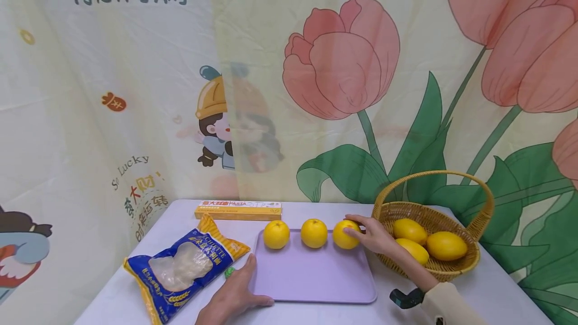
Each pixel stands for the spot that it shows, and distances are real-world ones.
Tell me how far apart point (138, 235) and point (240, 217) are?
1.069 feet

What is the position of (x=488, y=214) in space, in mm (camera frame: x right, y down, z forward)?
(467, 135, 500)

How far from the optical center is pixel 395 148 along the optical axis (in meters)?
0.670

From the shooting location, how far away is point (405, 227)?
0.587m

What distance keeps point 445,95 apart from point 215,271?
77.3 centimetres

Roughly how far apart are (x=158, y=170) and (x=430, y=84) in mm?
886

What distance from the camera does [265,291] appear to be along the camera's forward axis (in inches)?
19.07

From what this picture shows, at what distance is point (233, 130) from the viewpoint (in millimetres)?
641

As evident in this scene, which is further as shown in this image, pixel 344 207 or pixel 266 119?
pixel 344 207

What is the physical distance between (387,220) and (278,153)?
1.398 feet

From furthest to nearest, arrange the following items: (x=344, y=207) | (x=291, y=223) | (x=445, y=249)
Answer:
(x=344, y=207), (x=291, y=223), (x=445, y=249)

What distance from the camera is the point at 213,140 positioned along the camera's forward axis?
0.670 metres

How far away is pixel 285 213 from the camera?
0.731 m

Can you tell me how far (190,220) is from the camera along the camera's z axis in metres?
0.698

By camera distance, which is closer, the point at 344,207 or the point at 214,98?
the point at 214,98

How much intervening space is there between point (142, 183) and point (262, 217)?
456mm

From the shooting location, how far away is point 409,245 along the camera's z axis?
52.4cm

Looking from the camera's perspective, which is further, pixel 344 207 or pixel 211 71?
pixel 344 207

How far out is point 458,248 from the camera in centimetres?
52.8

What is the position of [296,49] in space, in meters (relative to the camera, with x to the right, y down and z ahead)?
(0.015, -0.300, 0.507)

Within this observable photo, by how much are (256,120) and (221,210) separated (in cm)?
34.2

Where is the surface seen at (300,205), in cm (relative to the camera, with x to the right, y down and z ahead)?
(4.0, 17.5, 78.5)

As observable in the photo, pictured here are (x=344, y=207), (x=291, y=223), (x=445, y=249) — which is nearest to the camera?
(x=445, y=249)
